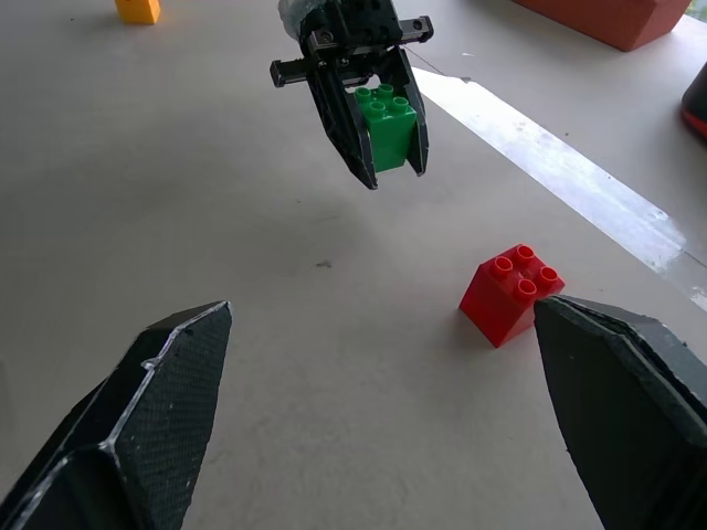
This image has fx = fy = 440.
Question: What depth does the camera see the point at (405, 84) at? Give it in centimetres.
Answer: 24.4 centimetres

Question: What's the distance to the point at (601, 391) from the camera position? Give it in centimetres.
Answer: 7.2 centimetres

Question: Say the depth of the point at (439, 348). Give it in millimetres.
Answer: 209 millimetres

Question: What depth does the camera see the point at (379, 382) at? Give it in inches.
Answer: 7.7 inches

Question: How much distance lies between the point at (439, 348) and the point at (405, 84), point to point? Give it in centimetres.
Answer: 14.7 centimetres

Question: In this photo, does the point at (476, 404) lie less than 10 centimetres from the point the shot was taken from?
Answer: No

